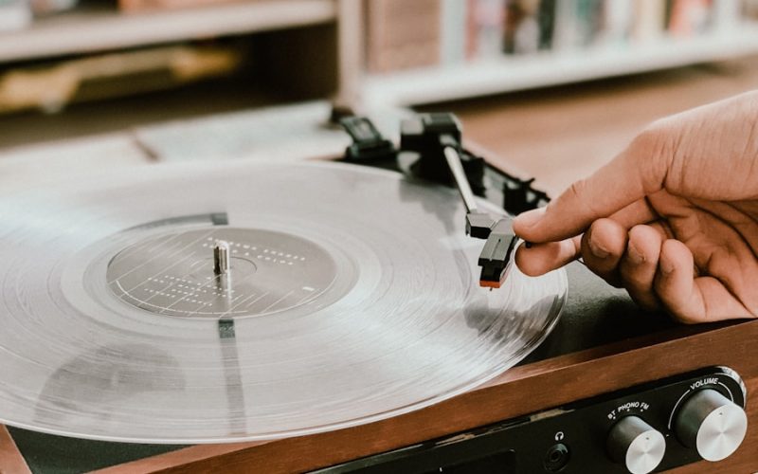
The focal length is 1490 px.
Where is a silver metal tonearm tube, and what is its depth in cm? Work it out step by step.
Location: (460, 178)
Edges: (447, 146), (474, 211)
Size in the image = √((474 - 447)² + (211 - 146)²) = 70 px
Physical size ≈ 3.2 cm
Distance from the camera = focal length · physical size / size in the image = 1490 · 3.2 / 70 = 68.1 cm
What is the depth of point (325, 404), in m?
0.523
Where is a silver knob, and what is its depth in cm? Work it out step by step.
Location: (711, 425)
Edges: (681, 407), (741, 443)
Size in the image = √((741 - 681)² + (443 - 407)²) = 70 px
Physical size ≈ 2.7 cm
Distance from the camera = focal length · physical size / size in the image = 1490 · 2.7 / 70 = 57.5 cm
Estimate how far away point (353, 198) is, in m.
0.693
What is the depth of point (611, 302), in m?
0.610
